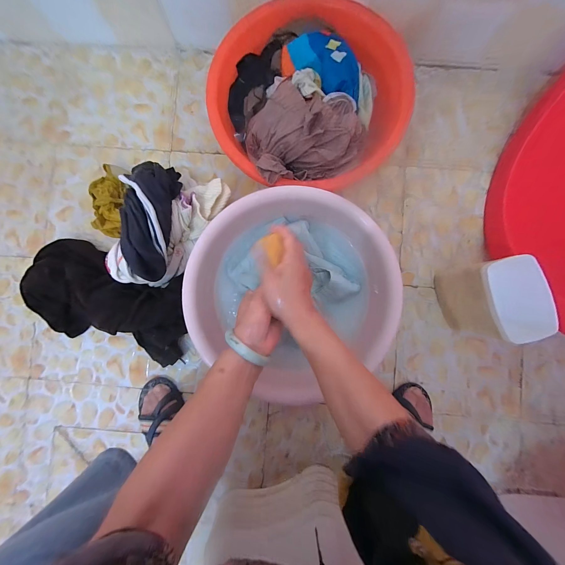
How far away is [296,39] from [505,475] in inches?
41.24

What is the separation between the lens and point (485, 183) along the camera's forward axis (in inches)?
23.45

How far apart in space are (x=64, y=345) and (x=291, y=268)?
0.636 m

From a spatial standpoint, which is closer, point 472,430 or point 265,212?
point 265,212

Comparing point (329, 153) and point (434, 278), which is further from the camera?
point (434, 278)

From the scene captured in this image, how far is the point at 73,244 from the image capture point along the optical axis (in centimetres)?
56.9

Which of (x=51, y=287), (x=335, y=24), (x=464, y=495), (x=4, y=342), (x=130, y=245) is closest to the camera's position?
(x=464, y=495)

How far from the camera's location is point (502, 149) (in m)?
0.585

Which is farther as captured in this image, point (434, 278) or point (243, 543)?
point (434, 278)

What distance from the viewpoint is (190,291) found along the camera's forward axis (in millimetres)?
464

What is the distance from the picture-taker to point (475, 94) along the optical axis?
609mm

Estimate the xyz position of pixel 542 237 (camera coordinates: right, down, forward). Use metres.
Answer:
(0.771, -0.135, 0.732)

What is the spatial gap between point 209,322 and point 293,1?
25.51 inches

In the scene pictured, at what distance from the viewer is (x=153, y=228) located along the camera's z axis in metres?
0.460

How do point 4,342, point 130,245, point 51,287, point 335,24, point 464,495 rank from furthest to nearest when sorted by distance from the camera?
point 4,342 > point 51,287 > point 335,24 > point 130,245 > point 464,495

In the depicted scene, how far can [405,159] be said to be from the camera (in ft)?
2.000

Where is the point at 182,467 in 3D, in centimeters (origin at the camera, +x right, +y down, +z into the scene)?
(-10.7, 19.8, 26.4)

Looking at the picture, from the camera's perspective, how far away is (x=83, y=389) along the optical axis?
603 millimetres

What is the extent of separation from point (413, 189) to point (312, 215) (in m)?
0.297

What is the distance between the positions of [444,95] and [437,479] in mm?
788

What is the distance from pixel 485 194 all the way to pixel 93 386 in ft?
3.474

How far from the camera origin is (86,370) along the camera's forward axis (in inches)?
23.58

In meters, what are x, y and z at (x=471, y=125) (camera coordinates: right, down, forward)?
(0.463, -0.385, 0.603)
